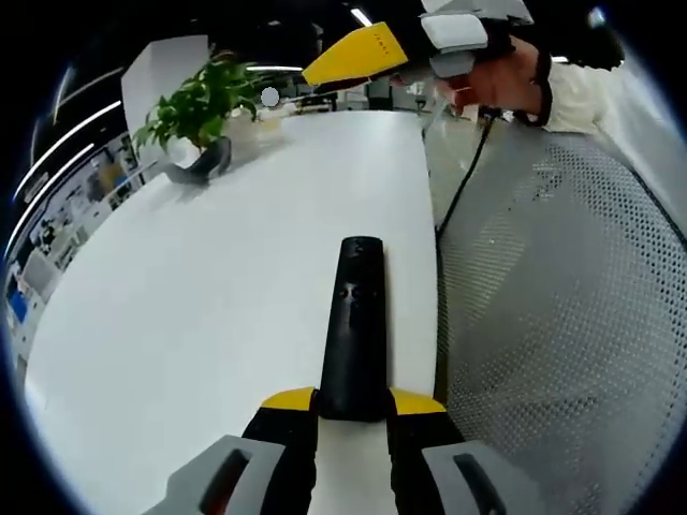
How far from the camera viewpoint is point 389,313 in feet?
0.53

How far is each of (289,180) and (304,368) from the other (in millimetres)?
306

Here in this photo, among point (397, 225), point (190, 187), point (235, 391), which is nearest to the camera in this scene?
point (235, 391)

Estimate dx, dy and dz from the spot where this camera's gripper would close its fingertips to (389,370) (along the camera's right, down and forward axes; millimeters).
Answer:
(23, 8, 8)

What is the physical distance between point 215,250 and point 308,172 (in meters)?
0.22

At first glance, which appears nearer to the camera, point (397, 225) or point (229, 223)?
point (397, 225)

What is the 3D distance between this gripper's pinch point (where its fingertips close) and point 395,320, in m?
0.05

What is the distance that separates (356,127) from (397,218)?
0.61 meters

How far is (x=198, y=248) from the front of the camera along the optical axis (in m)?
0.23

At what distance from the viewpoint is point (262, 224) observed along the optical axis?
0.25 meters

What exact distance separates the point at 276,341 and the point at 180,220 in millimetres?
312

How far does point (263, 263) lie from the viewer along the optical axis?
0.669ft

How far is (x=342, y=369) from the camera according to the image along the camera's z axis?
11.1cm

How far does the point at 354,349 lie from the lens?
11.7 cm

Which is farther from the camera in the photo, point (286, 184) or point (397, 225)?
point (286, 184)

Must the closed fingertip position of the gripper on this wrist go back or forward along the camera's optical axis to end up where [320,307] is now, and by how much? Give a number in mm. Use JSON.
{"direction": "forward", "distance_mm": 43}

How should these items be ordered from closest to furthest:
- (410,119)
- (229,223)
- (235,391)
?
1. (235,391)
2. (229,223)
3. (410,119)

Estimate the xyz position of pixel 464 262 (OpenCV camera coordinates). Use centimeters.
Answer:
(9.0, -1.2, 17.3)

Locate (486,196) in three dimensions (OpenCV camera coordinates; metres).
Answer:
(0.112, -0.068, 0.163)

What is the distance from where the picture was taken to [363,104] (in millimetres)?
4736

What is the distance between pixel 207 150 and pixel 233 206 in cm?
29.0

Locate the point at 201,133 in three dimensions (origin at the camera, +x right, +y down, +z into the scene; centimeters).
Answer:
(-36.7, -34.0, 36.4)

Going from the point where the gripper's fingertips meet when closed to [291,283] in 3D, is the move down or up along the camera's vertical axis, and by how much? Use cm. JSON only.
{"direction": "up", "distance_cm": 4.4}

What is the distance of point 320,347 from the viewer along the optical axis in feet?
0.48

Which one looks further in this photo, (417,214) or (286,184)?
(286,184)

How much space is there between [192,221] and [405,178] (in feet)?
1.11

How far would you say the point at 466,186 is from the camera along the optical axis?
0.19m
